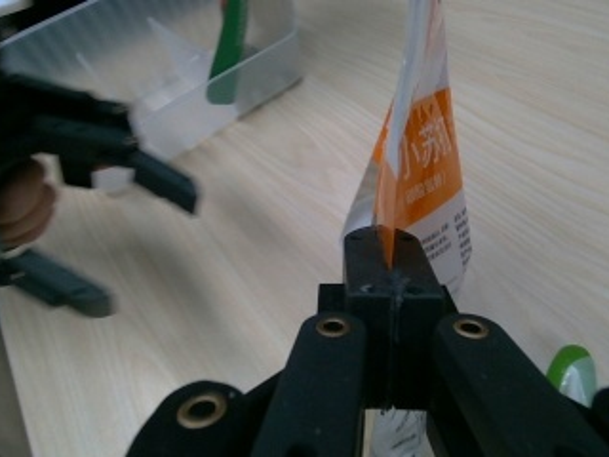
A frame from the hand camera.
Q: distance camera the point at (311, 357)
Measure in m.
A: ~0.063 meters
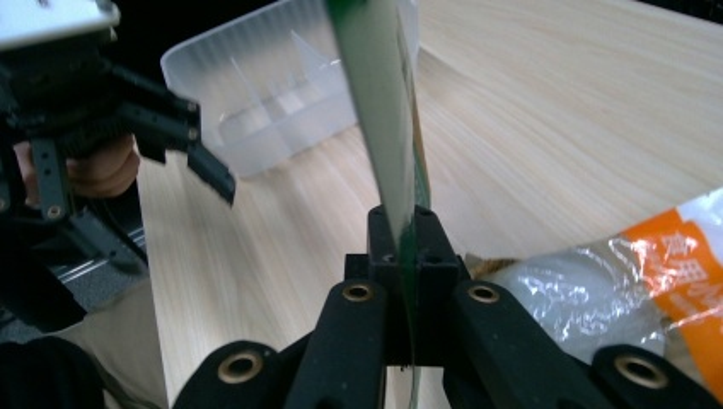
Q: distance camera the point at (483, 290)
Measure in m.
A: ~0.072 meters
